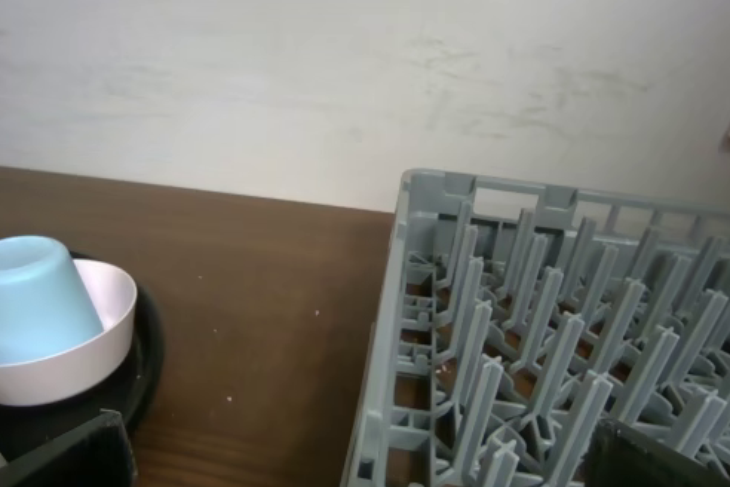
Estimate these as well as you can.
left/right distance from the fingertips to the light blue cup
Report lengths in m. -> left by 0.196
For alignment with the white bowl located at (40, 380), would you move the gripper left or right? -> left
How far ahead of the fingertips is the light blue cup, measured along the gripper's pointing direction (m)? -> 0.175
How far ahead, along the approach direction, is the white bowl located at (40, 380) from the gripper fingers (m)? -> 0.156
